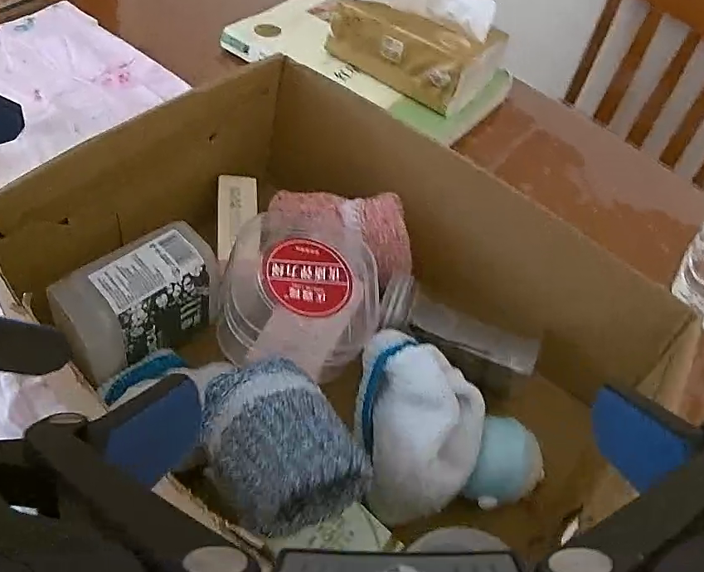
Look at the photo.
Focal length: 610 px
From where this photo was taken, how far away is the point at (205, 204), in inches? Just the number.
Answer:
15.0
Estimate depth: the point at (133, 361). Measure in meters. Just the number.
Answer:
0.298
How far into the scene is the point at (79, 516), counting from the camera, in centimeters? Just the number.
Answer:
7.2
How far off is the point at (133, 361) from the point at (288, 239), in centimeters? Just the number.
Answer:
10.0
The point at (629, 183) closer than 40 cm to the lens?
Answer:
no
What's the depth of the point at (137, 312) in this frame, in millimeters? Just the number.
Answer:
279
